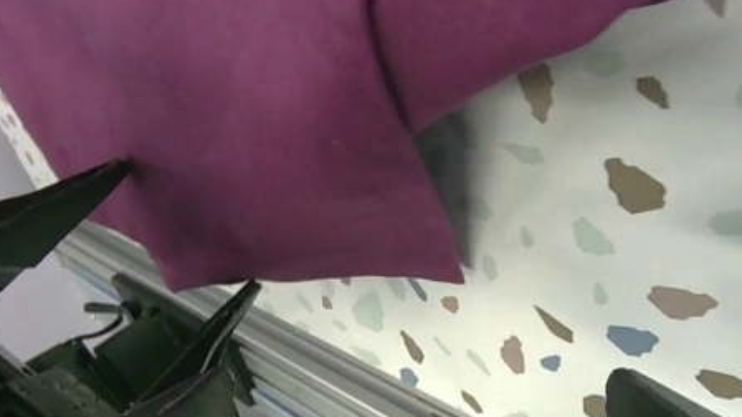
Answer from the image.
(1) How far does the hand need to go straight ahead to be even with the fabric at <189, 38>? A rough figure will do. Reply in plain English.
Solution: About 8cm, forward only.
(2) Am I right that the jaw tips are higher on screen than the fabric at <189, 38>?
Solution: No.
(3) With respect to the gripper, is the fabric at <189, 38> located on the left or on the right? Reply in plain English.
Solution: Left, that's it.
